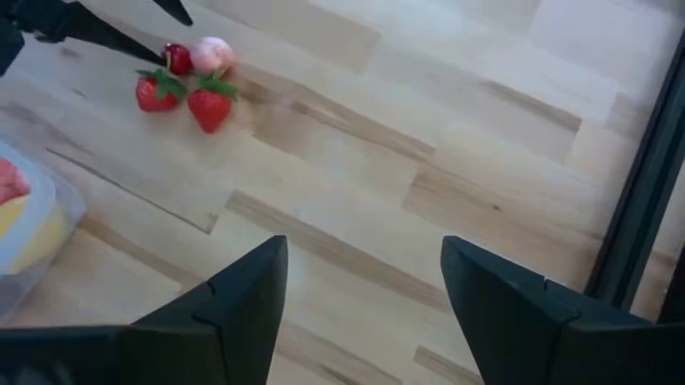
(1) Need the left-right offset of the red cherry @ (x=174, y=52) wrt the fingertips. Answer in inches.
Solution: For the red cherry @ (x=174, y=52): 5.8 inches left.
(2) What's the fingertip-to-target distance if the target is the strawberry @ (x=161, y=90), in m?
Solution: Roughly 0.248 meters.
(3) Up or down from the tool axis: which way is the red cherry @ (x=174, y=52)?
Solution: To aim directly at the red cherry @ (x=174, y=52), the end effector must shift, in its own frame, up.
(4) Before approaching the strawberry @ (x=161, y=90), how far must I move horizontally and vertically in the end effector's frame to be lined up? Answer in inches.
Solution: Move the gripper 6.1 inches left and 1.4 inches up.
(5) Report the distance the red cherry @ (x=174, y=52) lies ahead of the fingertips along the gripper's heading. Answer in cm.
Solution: Roughly 20.9 centimeters.
